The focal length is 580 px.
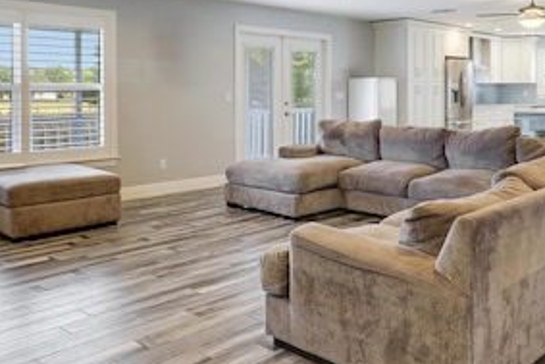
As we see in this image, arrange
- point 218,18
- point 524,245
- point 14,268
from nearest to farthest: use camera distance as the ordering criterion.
1. point 524,245
2. point 14,268
3. point 218,18

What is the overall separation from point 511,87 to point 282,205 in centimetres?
937

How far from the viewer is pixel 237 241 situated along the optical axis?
16.4 ft

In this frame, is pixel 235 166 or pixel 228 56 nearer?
pixel 235 166

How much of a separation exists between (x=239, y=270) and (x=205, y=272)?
249mm

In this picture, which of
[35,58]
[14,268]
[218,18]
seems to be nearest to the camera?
[14,268]

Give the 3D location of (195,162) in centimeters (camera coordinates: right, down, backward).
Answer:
(-103, -28, -758)

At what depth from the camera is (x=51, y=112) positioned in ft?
20.1

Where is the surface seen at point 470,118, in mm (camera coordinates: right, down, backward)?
(3946, -1313, -11639)

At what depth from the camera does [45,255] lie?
4574 mm

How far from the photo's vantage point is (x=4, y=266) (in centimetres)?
428

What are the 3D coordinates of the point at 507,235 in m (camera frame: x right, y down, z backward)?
(0.94, 0.20, -2.41)

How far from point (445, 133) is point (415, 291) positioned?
424 centimetres

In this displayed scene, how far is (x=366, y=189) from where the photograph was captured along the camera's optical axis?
6.04 metres

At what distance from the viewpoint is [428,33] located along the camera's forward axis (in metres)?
10.3

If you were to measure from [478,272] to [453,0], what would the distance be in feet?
21.1

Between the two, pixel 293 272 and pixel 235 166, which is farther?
pixel 235 166

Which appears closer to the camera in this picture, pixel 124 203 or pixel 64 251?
pixel 64 251

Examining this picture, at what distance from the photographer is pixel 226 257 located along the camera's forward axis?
14.9ft

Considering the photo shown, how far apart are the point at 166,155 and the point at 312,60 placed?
3.22 meters

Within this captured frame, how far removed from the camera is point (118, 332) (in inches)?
125

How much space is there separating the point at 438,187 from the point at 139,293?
10.1 feet

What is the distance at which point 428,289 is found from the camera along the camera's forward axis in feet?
7.72
